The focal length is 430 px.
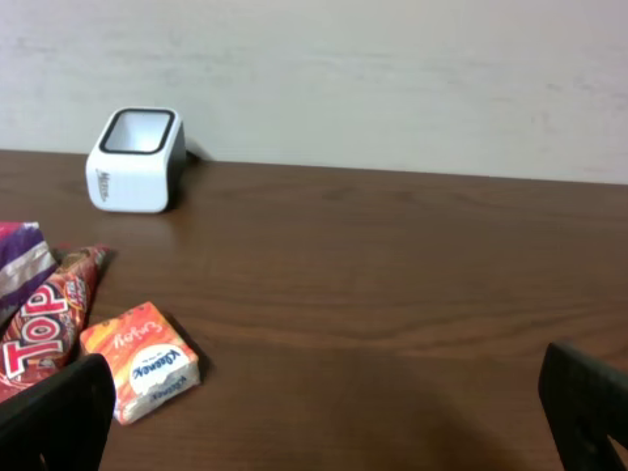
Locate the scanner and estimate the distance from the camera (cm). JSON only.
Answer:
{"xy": [135, 160], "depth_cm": 45.5}

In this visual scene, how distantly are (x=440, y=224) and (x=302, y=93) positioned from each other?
24.9cm

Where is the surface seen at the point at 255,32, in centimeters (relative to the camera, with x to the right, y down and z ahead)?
(-7.2, -25.3, 52.6)

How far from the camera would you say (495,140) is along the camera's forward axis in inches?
22.98

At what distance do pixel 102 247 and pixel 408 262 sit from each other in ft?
0.954

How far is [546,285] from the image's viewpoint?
394 millimetres

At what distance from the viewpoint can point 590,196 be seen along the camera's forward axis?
1.856 feet

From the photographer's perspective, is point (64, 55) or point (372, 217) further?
point (64, 55)

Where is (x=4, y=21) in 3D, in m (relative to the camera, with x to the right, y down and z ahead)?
(-0.390, -0.270, 0.532)

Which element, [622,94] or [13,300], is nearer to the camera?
[13,300]

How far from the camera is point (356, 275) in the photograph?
39.7 cm

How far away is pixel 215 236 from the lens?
0.446m

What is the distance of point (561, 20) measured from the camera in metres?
0.505

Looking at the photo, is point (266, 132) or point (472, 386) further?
point (266, 132)

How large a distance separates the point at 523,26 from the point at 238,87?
364 mm

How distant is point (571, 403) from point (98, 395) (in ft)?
0.319

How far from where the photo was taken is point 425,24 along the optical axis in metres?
0.513

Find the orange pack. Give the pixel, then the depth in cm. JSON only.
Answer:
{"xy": [139, 363], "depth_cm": 26.1}

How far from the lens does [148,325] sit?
0.941 feet
